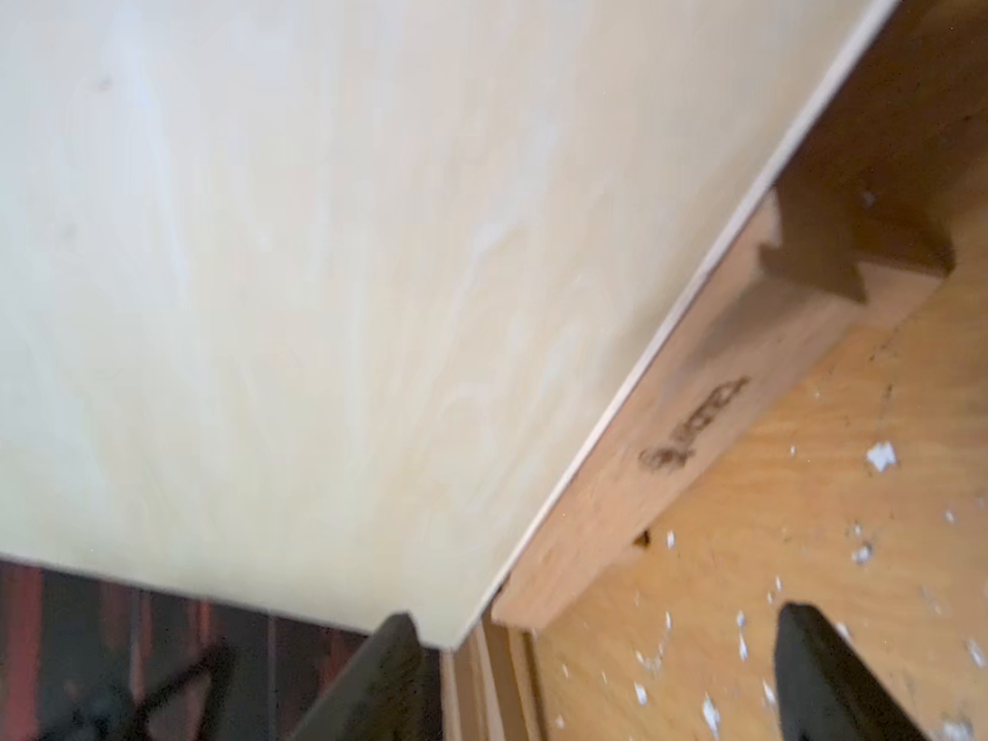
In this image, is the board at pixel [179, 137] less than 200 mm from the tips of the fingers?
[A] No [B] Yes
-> [B] Yes
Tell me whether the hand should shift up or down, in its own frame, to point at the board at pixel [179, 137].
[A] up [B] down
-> [A] up
